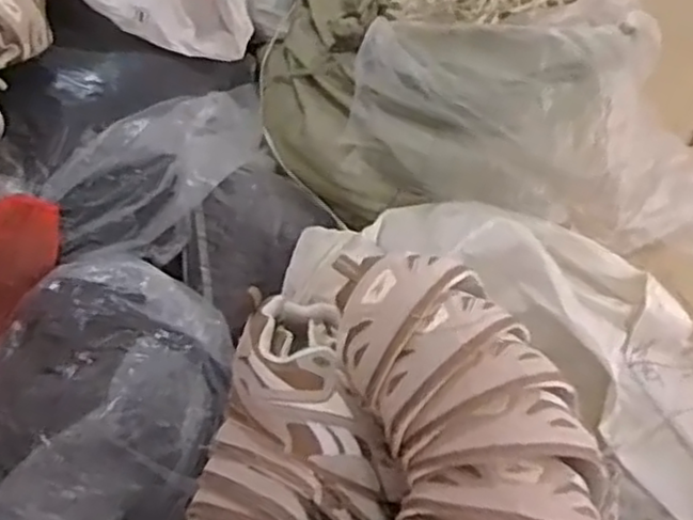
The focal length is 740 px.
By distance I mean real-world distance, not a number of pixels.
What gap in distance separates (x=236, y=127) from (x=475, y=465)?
0.691 meters

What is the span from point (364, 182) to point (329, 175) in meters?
0.055

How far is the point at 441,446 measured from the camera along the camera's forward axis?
2.143 ft

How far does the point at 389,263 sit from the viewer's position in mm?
692

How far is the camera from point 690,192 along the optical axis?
1.204m

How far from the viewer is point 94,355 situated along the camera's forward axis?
84.2 centimetres

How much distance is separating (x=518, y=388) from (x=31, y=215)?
0.706m

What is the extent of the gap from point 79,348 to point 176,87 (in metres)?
0.492

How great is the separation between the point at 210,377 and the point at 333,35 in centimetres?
61.5

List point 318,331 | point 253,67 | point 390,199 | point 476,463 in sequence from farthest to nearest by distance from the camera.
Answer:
1. point 253,67
2. point 390,199
3. point 318,331
4. point 476,463

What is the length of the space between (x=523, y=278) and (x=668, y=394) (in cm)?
24.1

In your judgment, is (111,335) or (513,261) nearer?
(111,335)

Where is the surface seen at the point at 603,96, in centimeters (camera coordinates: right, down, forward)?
(36.2, -23.2, 108.1)

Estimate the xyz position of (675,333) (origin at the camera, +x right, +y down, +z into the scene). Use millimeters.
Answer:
(441, 98, 1057)

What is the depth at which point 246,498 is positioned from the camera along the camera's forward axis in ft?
2.328

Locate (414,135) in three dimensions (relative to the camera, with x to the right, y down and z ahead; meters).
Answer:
(0.099, -0.185, 1.098)

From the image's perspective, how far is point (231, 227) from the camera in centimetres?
102.4

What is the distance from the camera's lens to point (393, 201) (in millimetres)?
1130

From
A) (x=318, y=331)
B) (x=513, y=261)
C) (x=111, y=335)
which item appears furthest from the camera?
(x=513, y=261)

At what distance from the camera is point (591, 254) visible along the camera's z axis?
104.1 cm

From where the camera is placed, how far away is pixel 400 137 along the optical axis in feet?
3.630

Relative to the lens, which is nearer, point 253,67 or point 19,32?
point 19,32

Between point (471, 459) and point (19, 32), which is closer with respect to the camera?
point (471, 459)
